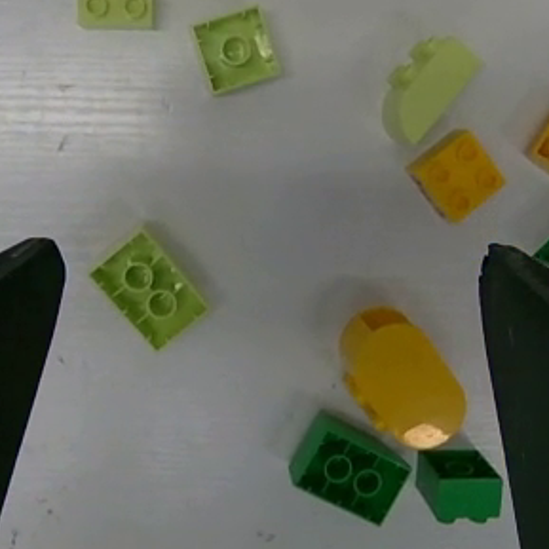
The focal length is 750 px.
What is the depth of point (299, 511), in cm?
36.4
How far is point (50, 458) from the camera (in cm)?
34.5
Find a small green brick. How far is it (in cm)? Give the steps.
Pixel: (460, 483)
Opposite edges: (459, 451), (459, 517)
Size in the image = 517 - 451 = 66 px
True size ~ 3.3 cm
Depth = focal length * true size / size in the image = 750 * 3.3 / 66 = 37.5 cm
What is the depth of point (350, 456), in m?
0.34
